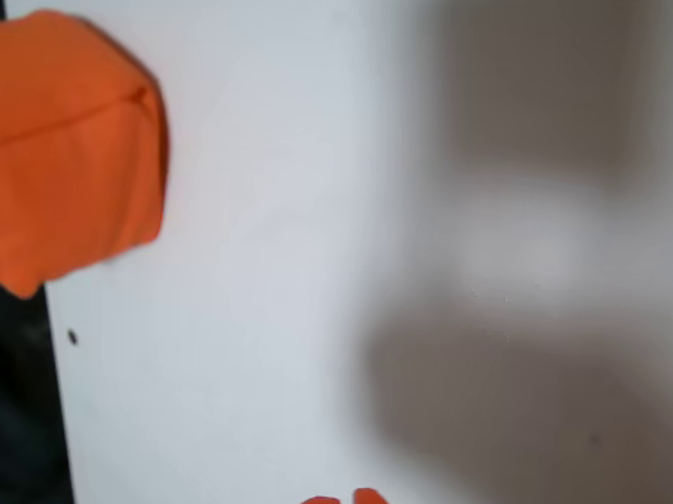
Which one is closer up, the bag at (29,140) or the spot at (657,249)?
the spot at (657,249)
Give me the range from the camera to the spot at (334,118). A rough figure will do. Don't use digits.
eleven centimetres
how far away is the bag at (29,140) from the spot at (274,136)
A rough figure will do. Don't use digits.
six centimetres
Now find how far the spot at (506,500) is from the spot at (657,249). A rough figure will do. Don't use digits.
seven centimetres
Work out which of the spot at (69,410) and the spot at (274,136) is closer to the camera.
the spot at (274,136)
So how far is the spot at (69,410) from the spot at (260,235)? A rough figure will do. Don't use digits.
eighteen centimetres
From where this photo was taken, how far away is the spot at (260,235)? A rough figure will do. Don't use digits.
thirteen centimetres
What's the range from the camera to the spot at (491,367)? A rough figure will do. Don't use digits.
eleven centimetres
